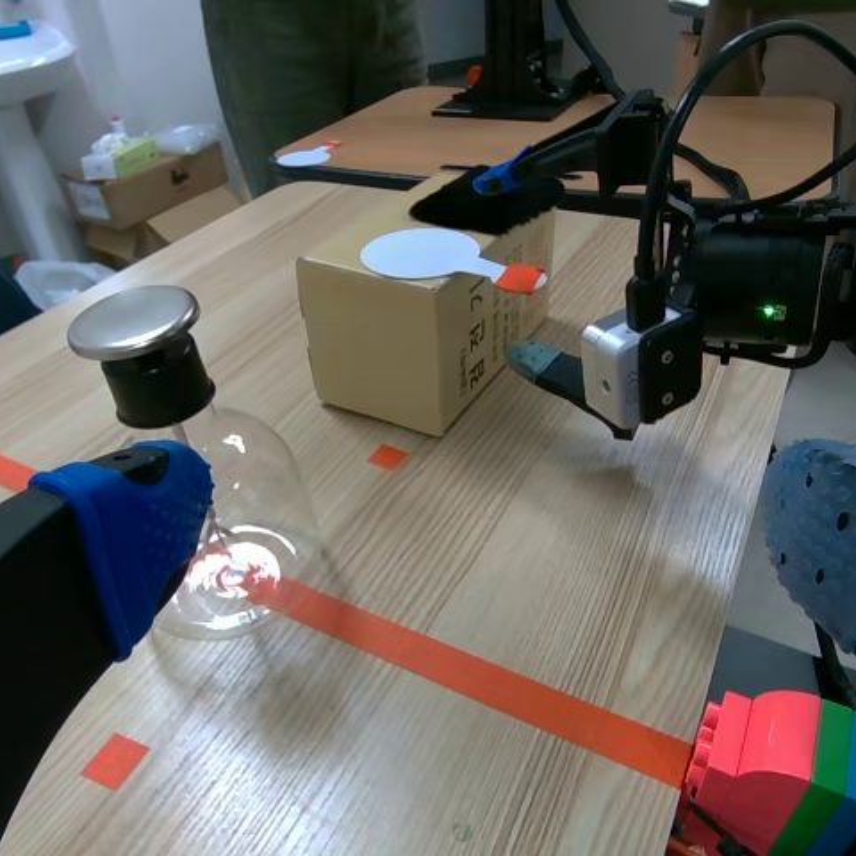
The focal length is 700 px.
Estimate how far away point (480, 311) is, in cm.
43.8
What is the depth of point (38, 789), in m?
0.281
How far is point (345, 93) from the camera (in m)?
1.254
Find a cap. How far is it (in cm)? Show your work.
Pixel: (134, 330)
Endpoints: (127, 291), (154, 428)
Apparent size = √((154 - 127)² + (428 - 291)²) = 140 px
True size ≈ 5.5 cm
Depth = focal length · true size / apparent size = 700 · 5.5 / 140 = 27.5 cm
